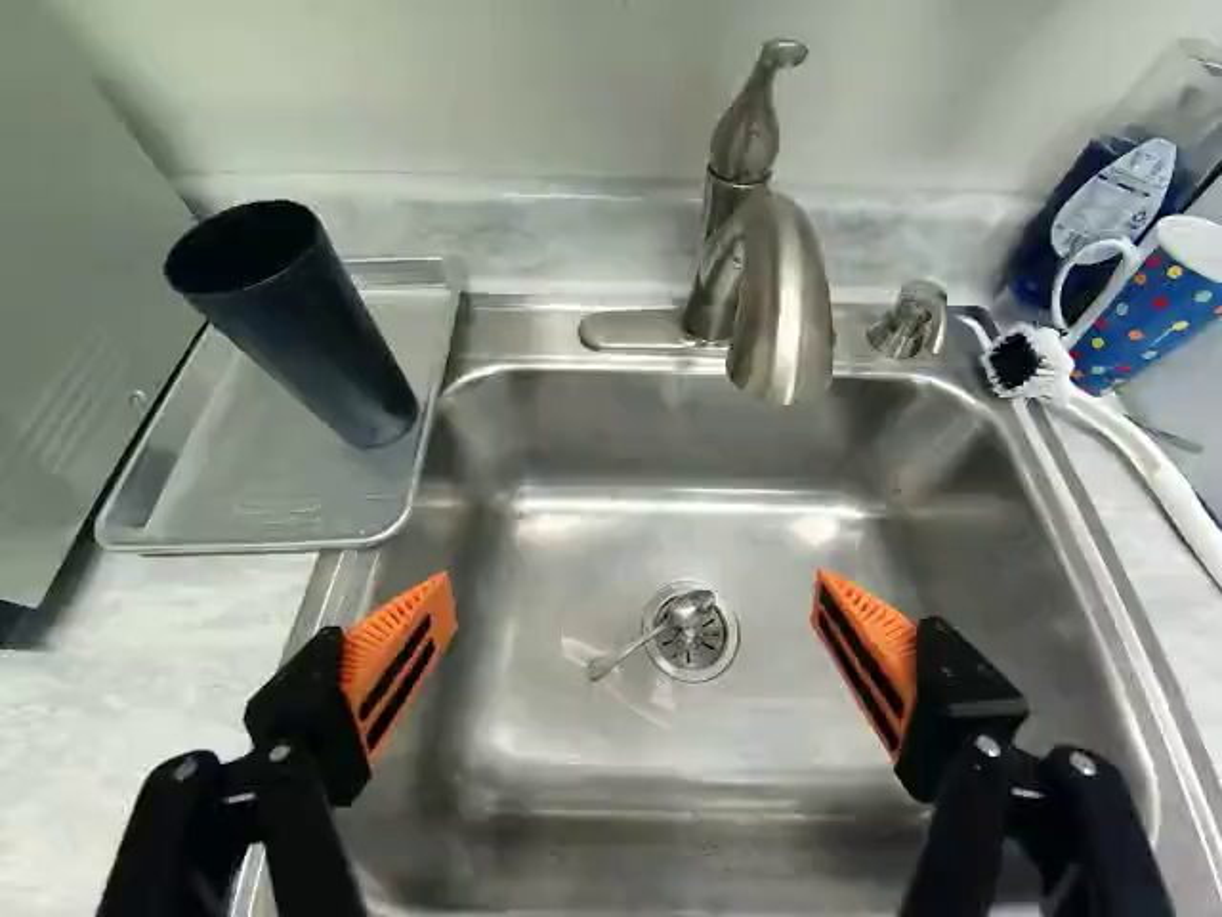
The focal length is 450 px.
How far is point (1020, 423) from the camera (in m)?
0.399
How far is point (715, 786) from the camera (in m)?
0.433
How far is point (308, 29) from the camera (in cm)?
34.0
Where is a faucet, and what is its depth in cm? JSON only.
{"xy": [776, 308], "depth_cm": 20.3}
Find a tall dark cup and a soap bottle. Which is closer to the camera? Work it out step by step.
Tall dark cup: pixel (308, 331), depth ≈ 27.0 cm
Soap bottle: pixel (1104, 203), depth ≈ 36.8 cm
Compare the depths: 27.0 < 36.8
Answer: tall dark cup
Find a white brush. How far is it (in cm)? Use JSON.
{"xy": [1127, 449], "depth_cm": 37.6}
